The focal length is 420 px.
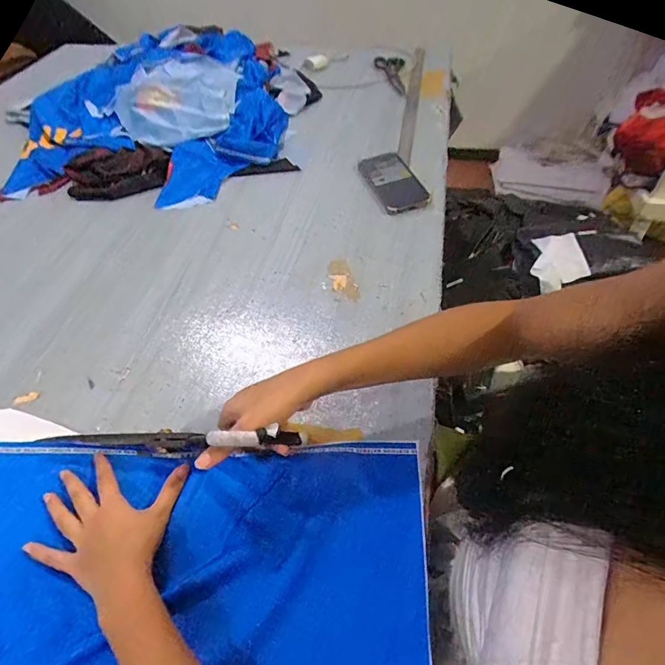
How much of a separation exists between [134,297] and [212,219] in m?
0.203

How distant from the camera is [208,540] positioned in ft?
1.312

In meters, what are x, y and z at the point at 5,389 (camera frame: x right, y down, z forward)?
(-0.411, 0.072, 0.531)

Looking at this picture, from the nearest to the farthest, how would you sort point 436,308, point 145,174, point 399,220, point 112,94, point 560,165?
point 436,308, point 399,220, point 145,174, point 112,94, point 560,165

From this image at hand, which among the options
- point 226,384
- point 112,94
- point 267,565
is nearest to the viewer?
point 267,565

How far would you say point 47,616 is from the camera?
1.204 ft

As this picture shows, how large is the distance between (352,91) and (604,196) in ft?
3.634

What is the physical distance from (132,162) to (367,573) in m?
0.826

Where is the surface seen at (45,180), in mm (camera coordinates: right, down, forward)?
(-571, -303, 840)

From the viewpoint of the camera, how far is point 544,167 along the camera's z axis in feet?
5.343

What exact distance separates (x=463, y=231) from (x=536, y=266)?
28.0 cm

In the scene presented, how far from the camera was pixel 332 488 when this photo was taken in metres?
0.431

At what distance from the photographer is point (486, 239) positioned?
109.5 centimetres

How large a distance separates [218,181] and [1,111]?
0.755 m

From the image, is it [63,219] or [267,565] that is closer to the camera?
[267,565]

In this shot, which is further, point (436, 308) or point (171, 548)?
point (436, 308)

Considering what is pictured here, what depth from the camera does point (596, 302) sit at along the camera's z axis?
33.3 centimetres

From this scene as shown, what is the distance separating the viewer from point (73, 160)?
82.4cm

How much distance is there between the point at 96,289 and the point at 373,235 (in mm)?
442

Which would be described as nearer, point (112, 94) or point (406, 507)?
point (406, 507)

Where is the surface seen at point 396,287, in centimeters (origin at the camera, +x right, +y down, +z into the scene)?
(9.3, -6.6, 61.8)

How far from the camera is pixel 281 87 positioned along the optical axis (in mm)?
1040

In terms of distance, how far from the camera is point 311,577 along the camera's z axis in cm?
38.5
